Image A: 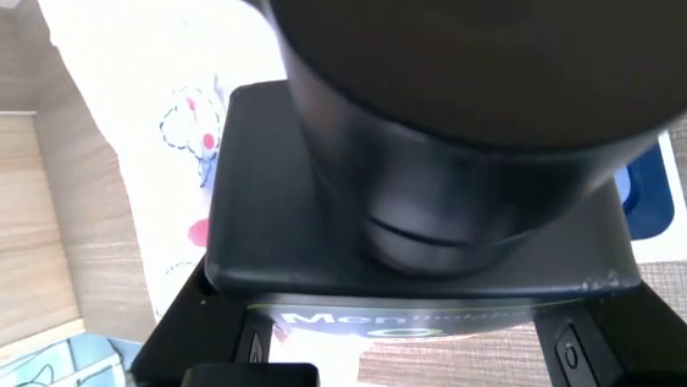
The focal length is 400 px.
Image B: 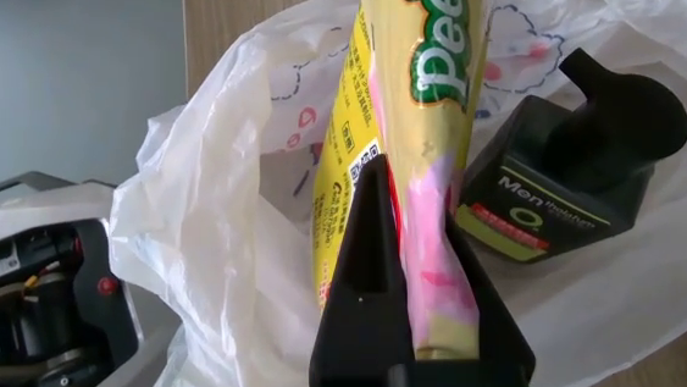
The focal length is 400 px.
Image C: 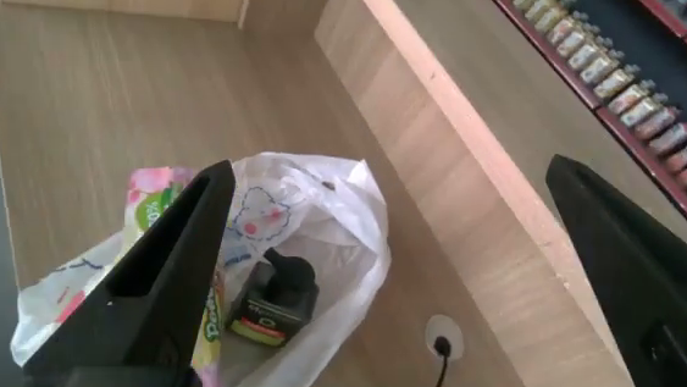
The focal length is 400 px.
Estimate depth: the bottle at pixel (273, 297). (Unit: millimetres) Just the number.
326
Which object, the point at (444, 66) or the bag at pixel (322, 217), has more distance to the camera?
bag at pixel (322, 217)
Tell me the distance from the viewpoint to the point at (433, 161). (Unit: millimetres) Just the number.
577
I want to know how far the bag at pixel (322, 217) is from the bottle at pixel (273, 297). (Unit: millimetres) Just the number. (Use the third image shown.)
166
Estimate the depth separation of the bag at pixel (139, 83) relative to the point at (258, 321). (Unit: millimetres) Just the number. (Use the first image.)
235
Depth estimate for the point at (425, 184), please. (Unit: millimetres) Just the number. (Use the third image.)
601
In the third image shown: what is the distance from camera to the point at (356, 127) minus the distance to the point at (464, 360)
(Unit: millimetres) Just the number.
142
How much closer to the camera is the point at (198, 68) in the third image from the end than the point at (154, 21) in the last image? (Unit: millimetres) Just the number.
260
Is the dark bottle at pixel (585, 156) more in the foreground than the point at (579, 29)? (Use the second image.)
Yes
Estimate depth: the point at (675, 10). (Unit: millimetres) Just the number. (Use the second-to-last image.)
202
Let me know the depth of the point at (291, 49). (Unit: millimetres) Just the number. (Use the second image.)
190
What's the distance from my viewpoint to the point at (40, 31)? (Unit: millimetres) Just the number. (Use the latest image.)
517
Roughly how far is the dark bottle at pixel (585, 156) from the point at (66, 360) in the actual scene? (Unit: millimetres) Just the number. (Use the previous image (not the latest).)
884
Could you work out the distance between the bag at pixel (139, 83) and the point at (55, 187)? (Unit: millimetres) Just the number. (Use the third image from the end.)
365
